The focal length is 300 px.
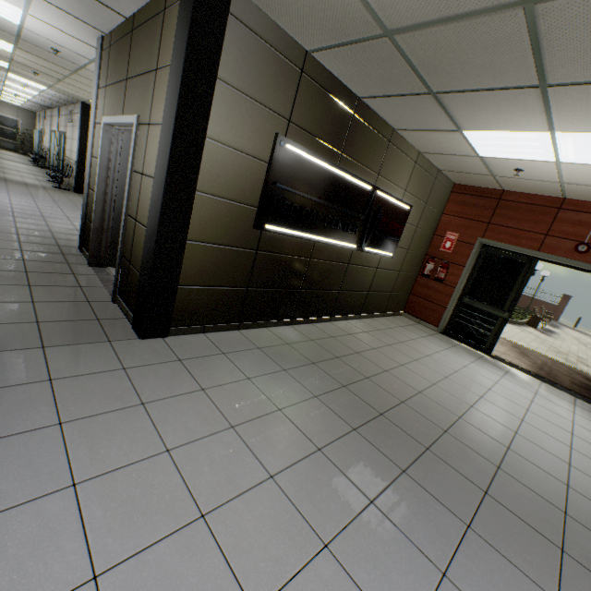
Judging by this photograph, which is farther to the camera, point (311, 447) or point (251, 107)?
point (251, 107)

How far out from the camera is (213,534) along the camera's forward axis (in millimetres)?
1553

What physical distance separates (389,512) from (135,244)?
343 centimetres

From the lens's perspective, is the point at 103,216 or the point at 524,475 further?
the point at 103,216

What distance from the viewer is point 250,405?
2.60 m

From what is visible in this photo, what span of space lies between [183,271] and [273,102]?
2029 millimetres

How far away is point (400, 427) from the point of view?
9.62 ft

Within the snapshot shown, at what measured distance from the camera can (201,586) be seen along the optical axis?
52.6 inches

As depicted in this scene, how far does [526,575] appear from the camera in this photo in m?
1.83

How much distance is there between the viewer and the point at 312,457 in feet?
7.35

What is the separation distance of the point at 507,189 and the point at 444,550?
255 inches

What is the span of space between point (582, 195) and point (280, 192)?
5.25 m

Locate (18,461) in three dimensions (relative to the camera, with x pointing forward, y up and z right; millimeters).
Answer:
(1621, -909, -1522)

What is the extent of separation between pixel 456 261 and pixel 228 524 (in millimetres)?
6765

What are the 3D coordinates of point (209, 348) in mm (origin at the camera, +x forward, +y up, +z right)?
(3322, -597, -971)

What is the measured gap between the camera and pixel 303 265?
438 centimetres

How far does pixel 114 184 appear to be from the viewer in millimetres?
4453

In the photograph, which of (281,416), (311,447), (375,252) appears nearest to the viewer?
(311,447)

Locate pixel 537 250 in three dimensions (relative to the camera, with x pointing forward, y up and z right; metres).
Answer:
(5.69, 0.86, 4.67)

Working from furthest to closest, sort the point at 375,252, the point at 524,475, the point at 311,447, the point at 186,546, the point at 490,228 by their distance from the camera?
the point at 490,228
the point at 375,252
the point at 524,475
the point at 311,447
the point at 186,546

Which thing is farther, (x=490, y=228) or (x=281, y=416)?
(x=490, y=228)

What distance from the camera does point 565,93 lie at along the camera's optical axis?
2.57 meters

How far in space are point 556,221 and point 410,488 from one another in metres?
5.89
